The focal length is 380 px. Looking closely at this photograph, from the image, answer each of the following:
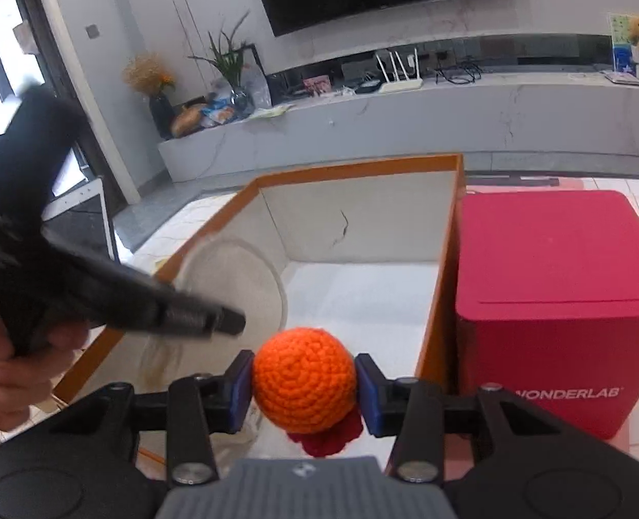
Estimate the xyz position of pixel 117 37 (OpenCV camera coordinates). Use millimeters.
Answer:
(-1357, -1533, 2038)

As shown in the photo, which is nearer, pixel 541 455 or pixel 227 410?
pixel 541 455

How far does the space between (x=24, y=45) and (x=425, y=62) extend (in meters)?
2.582

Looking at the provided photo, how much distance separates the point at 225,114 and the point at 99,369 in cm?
208.3

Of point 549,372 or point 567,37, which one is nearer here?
point 549,372

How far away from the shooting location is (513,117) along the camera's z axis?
1.352 metres

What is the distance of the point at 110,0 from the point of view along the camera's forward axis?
74.79 inches

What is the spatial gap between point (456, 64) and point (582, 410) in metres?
1.769

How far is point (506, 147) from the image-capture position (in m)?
1.441

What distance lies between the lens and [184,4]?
1.831 meters

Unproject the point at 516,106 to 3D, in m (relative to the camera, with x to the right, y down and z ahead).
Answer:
(0.796, -0.619, 1.320)

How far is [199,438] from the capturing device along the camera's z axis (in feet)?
0.215

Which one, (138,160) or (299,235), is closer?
(299,235)

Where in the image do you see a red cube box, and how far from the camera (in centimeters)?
(559,295), 15.9 centimeters

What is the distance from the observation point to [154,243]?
2.038 ft

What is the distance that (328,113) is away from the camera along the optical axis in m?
1.717

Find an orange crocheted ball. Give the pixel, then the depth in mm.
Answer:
(304, 380), 111 mm

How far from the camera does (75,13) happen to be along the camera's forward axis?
1741 mm

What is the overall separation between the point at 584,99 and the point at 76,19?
2.840m
